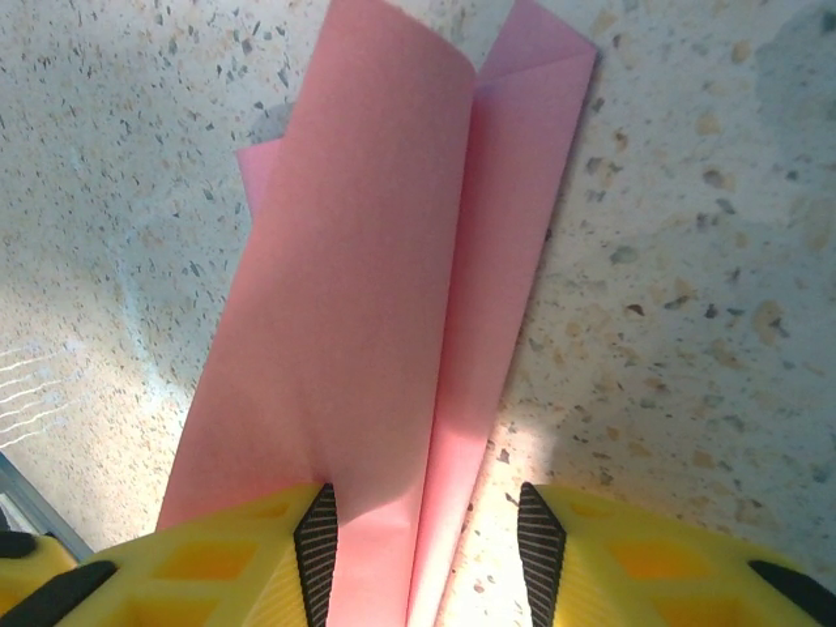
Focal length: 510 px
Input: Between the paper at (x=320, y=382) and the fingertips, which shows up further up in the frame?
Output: the paper at (x=320, y=382)
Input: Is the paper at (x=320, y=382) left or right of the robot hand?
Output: left
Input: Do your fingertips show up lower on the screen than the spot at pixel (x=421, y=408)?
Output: yes
